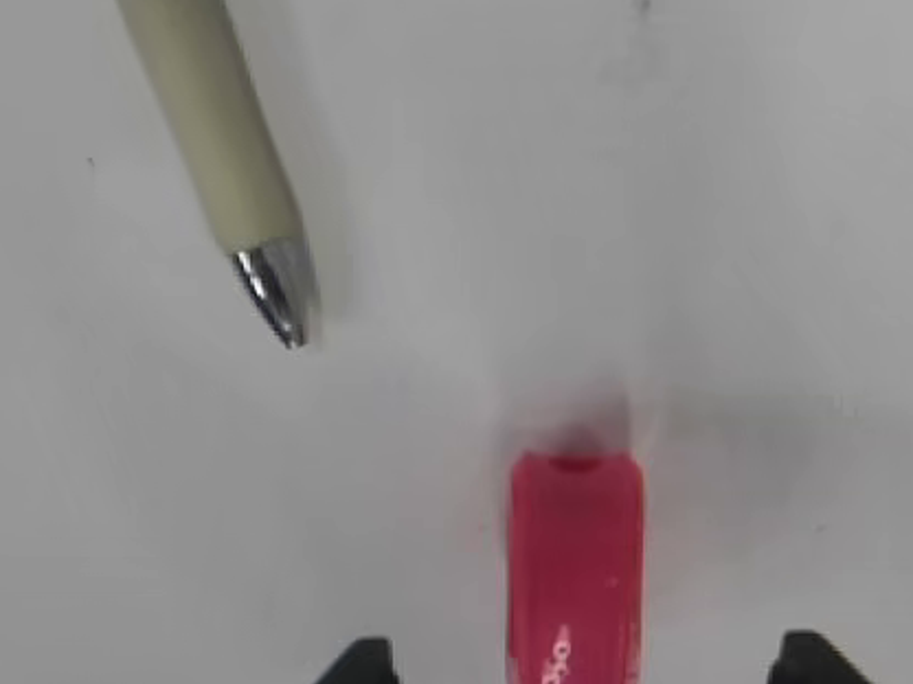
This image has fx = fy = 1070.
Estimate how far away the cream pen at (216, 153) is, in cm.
15.5
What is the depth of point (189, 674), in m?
0.189
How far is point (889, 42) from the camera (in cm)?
15.9
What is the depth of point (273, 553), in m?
0.182
